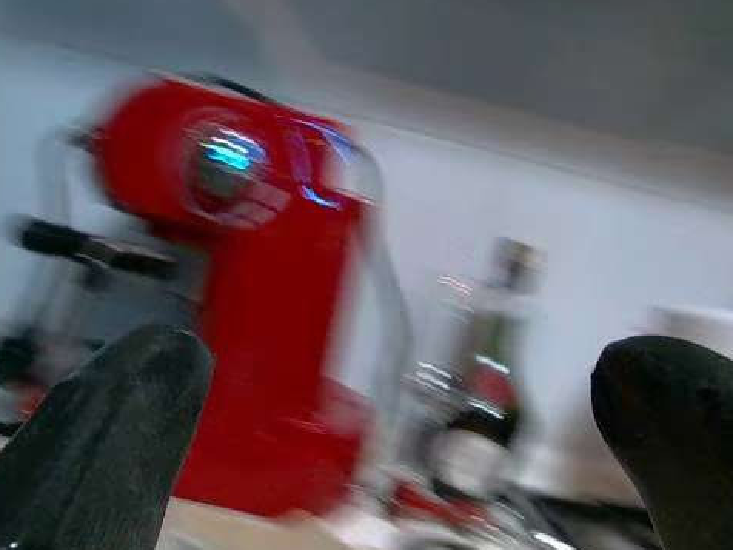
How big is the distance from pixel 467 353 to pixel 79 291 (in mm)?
363

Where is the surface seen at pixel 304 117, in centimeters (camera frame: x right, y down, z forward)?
(-4.6, -11.3, 45.5)

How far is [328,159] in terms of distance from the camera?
0.476 metres

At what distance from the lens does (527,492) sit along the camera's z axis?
0.574 metres

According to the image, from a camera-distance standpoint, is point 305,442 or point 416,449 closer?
point 305,442

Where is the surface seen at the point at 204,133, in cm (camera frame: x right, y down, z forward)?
(-11.2, -9.7, 42.9)

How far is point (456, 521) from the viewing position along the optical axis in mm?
496

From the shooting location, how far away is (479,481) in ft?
1.845

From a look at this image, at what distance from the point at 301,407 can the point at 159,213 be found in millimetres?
179

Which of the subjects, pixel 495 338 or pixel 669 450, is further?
pixel 495 338

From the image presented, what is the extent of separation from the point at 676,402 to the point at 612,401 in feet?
0.056

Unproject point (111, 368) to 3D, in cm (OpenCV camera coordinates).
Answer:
(-3.1, 1.1, 7.5)

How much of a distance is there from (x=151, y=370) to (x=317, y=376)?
419 mm

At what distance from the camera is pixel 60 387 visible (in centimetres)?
7.2

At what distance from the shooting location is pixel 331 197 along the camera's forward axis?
478mm

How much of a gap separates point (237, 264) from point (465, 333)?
10.98 inches

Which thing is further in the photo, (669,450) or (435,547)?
(435,547)

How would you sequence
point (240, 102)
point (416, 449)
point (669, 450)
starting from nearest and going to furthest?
point (669, 450) < point (240, 102) < point (416, 449)

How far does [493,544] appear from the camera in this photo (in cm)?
46.9

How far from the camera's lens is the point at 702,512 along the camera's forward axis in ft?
0.244

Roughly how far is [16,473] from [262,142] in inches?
15.71

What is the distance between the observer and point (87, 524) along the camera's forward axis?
60mm

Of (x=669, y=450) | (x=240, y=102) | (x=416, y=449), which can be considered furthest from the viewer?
(x=416, y=449)
